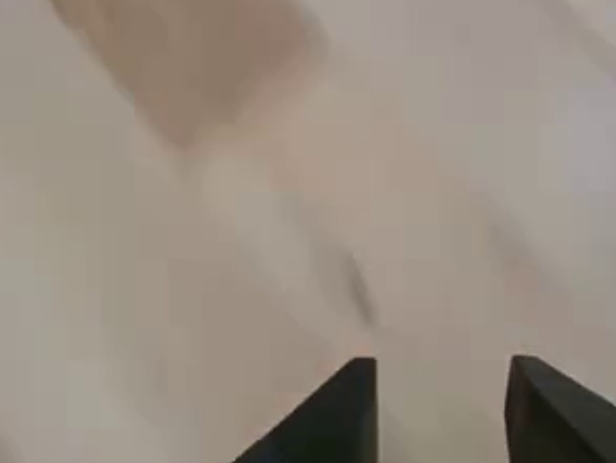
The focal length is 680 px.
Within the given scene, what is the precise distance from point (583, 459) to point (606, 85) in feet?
0.358

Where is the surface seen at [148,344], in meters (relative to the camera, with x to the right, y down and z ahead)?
(-0.038, 0.027, 0.168)

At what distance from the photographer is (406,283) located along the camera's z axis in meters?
0.155

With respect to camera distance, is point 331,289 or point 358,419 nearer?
point 358,419

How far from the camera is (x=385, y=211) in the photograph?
159 millimetres

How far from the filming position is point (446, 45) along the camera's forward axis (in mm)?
164

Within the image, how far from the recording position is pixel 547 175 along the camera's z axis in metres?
0.151

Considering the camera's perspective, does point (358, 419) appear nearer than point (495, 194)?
Yes

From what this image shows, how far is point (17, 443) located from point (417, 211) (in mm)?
113

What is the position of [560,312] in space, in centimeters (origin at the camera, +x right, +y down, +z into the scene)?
(5.6, 1.8, 14.5)

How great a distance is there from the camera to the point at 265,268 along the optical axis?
164mm

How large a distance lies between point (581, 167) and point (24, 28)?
0.498 feet

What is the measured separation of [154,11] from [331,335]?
0.098 m

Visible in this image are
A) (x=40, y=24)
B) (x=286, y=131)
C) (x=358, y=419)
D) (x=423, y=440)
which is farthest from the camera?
(x=40, y=24)

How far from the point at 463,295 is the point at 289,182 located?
0.050 meters

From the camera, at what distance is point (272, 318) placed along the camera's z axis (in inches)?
6.34

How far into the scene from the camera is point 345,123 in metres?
0.166

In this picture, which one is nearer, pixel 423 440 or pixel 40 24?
pixel 423 440

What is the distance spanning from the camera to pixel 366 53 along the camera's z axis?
0.554 ft

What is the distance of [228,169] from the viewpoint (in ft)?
0.564

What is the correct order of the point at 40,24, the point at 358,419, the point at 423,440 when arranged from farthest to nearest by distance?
the point at 40,24
the point at 423,440
the point at 358,419

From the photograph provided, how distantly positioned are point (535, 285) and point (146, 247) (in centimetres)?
9.5

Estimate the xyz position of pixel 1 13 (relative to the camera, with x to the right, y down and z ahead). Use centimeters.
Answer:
(-8.4, -6.0, 19.9)
